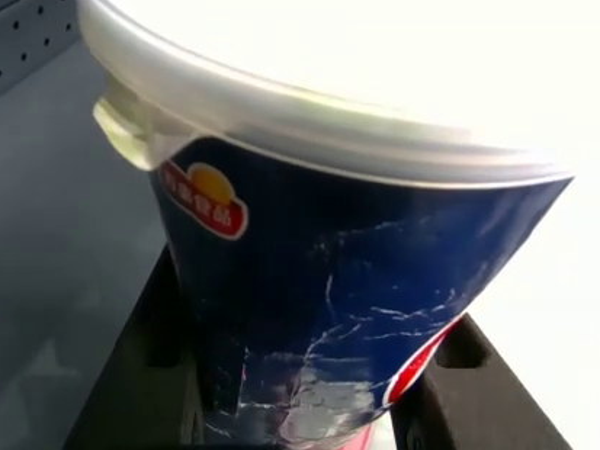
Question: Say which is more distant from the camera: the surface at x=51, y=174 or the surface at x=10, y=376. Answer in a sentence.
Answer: From the camera's viewpoint, the farther of the surface at x=51, y=174 and the surface at x=10, y=376 is the surface at x=51, y=174.

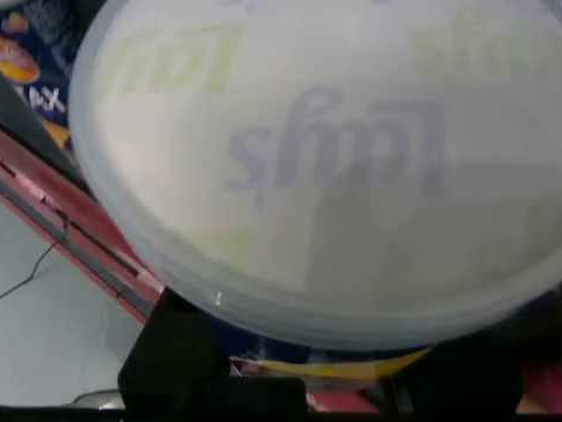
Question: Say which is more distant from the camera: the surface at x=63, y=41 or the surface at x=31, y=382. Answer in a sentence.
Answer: From the camera's viewpoint, the farther of the surface at x=63, y=41 and the surface at x=31, y=382 is the surface at x=31, y=382.

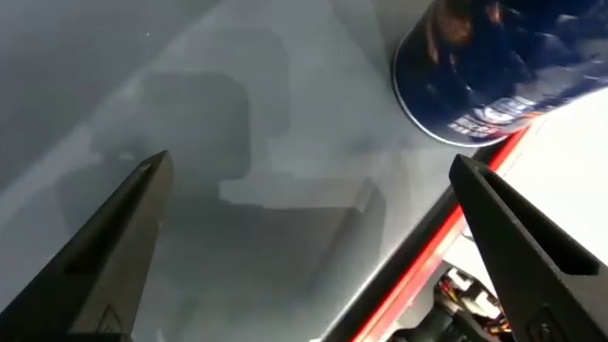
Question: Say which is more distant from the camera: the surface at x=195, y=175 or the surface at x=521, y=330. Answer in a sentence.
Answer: From the camera's viewpoint, the farther of the surface at x=195, y=175 and the surface at x=521, y=330 is the surface at x=195, y=175.

